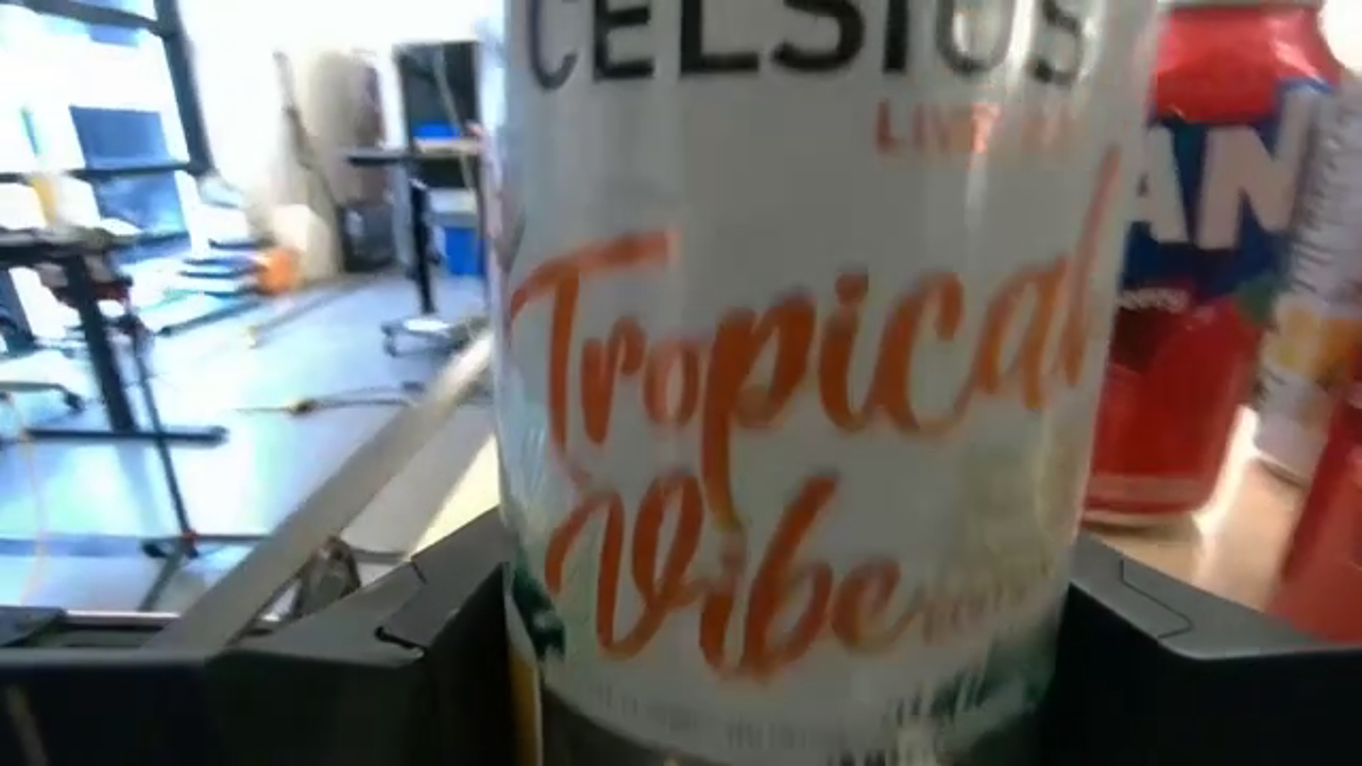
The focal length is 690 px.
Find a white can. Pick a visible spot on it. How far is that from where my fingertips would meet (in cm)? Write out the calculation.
Where the fingertips would meet: pixel (749, 509), depth ≈ 11.0 cm
White can: pixel (811, 179), depth ≈ 4.7 cm
Forward = object depth - fingertip depth = 4.7 - 11.0 = -6.3 cm
Right of the fingertips ≈ -0.1 cm
Down from the fingertips ≈ -3.3 cm
Total distance = √(forward² + right² + down²) = √((-6.3)² + (-0.1)² + (-3.3)²) = 7.1 cm
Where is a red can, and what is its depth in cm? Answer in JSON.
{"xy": [1246, 75], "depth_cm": 15.1}
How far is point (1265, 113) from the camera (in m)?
0.15
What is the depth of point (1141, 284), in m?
0.17
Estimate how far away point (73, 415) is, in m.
2.56
